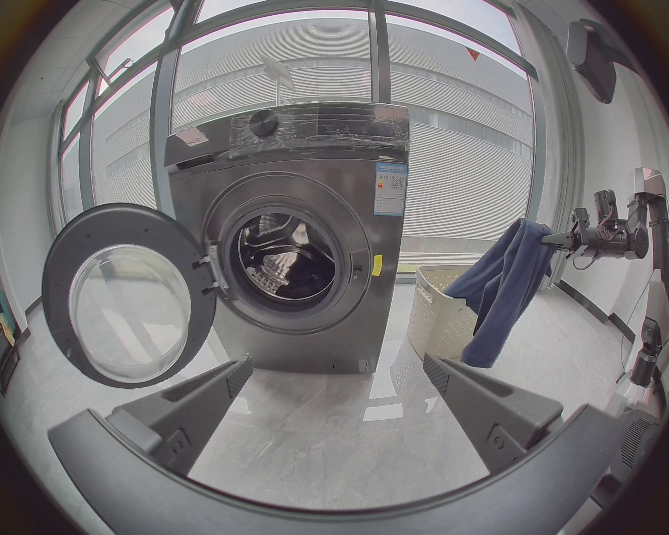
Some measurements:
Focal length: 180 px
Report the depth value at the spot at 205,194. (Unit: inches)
About 14.0 inches from the camera.

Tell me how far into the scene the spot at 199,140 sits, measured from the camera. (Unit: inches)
Roughly 11.6 inches from the viewpoint.

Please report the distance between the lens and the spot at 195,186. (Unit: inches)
About 13.7 inches from the camera.

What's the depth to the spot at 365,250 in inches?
About 16.4 inches.

